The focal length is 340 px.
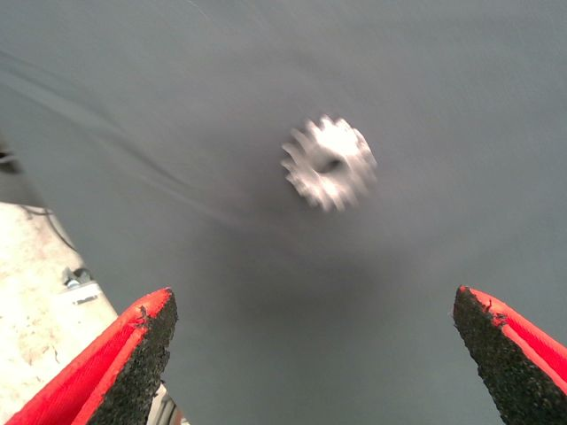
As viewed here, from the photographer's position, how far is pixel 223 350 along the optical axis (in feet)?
0.785

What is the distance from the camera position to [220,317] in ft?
0.751

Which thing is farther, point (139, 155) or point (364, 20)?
point (139, 155)

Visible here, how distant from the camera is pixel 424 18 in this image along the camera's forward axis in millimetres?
161

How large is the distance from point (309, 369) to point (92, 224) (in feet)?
0.573

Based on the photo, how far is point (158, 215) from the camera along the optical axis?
202 millimetres

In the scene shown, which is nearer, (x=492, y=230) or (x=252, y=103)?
(x=252, y=103)

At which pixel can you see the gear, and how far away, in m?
(330, 163), 0.175 m

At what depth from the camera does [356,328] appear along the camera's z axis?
23.1cm

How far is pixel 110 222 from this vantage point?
204mm

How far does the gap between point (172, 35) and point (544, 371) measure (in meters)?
0.189

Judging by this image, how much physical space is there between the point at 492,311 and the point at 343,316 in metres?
0.151

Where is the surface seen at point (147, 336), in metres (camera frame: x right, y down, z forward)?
(-0.032, 0.027, 0.079)

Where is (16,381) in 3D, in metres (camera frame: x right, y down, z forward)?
(-1.122, 0.673, 1.400)

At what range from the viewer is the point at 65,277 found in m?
1.167

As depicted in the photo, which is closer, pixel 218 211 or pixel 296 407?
pixel 218 211

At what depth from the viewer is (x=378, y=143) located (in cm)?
18.4

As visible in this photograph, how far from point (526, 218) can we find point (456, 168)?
55 millimetres
